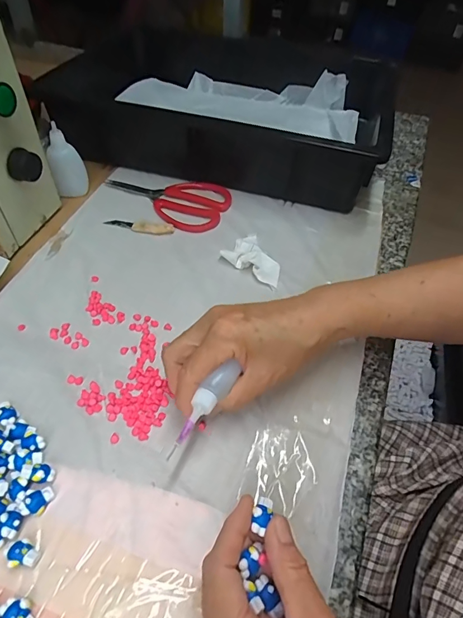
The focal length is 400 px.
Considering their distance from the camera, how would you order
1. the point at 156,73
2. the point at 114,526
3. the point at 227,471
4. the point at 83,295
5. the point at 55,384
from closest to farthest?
the point at 114,526, the point at 227,471, the point at 55,384, the point at 83,295, the point at 156,73

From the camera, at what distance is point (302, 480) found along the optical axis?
0.301 meters

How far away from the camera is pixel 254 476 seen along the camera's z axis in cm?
30.1

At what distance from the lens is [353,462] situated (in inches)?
12.59

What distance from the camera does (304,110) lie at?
2.268 ft

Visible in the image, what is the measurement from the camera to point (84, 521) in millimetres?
276

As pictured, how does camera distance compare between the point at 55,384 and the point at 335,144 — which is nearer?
the point at 55,384

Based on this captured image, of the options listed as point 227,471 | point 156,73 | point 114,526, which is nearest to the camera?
point 114,526

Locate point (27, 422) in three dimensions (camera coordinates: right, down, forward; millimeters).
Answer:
(-160, 90, 317)

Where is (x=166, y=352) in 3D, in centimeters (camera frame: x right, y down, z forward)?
(-4.9, 3.4, 30.8)

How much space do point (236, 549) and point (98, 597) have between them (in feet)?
0.325

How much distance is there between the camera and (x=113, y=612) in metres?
0.244

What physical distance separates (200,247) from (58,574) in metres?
0.321

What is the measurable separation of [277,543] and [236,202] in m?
0.394

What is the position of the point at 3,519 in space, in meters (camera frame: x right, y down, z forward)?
(-0.150, 0.138, 0.264)

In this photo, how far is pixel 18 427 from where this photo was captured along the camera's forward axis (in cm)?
31.1

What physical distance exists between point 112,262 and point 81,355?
0.399 ft

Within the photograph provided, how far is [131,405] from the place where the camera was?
13.03 inches

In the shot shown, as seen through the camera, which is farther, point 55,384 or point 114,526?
point 55,384

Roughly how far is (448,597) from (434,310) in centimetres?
19.1

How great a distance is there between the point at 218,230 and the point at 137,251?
98 millimetres

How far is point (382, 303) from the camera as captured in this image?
0.307 meters

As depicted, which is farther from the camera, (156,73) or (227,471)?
(156,73)
